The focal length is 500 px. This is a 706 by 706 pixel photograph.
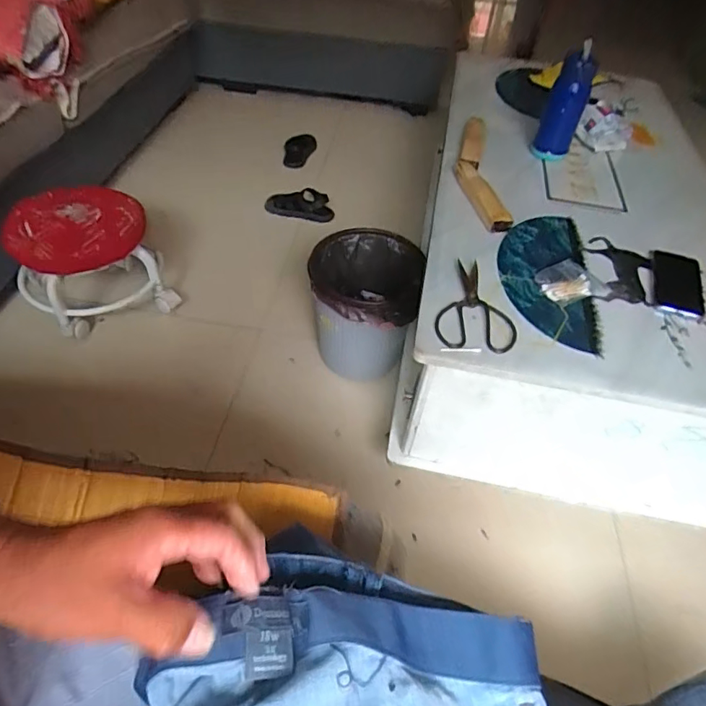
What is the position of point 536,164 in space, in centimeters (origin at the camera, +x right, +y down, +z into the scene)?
(41.8, -42.8, 114.0)

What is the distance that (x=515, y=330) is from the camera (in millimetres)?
744

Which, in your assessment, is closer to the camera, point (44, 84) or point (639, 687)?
point (639, 687)

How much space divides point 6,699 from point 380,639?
0.246 meters

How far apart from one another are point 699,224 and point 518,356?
20.17 inches

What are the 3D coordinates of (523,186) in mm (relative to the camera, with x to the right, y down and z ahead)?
(351, -342, 1032)

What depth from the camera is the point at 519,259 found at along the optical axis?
867mm

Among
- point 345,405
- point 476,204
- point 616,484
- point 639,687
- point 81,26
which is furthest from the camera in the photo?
point 81,26

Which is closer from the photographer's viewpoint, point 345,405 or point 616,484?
point 616,484

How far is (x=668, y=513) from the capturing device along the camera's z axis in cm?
90.9

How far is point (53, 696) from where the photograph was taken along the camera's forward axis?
33.9 cm

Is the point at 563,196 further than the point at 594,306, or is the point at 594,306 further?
the point at 563,196

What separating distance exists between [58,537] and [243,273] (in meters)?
1.688

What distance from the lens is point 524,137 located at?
1.321 metres

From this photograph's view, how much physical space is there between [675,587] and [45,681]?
38.07 inches

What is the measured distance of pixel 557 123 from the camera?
107.4 cm

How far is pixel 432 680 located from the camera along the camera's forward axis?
353mm

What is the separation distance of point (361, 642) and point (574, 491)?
2.310 feet

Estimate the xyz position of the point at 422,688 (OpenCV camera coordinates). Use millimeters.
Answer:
(47, 227, 340)

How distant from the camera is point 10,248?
1.048 meters

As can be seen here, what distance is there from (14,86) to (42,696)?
131.9 centimetres

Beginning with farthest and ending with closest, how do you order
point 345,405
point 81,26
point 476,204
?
1. point 81,26
2. point 345,405
3. point 476,204

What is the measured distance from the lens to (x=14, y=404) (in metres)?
1.075
